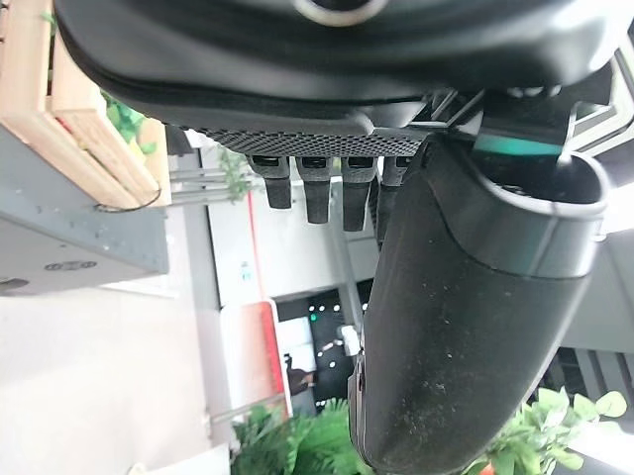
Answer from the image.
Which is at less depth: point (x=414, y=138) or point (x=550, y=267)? point (x=550, y=267)
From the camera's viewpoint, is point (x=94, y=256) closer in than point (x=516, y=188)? No
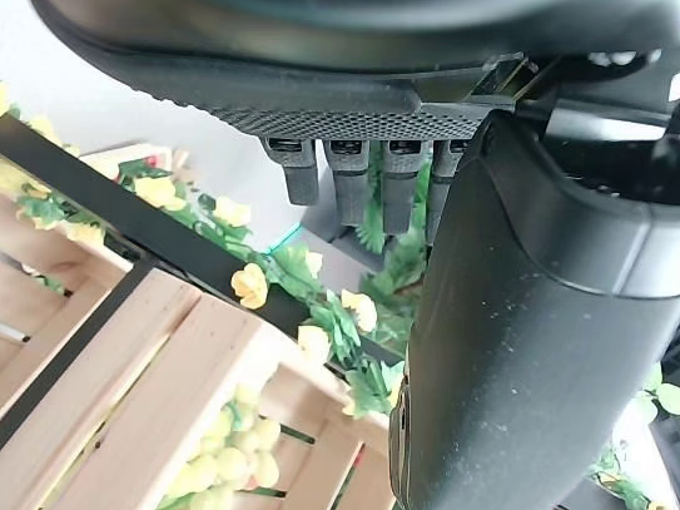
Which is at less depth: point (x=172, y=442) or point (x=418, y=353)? point (x=418, y=353)
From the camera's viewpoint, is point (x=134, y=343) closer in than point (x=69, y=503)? No
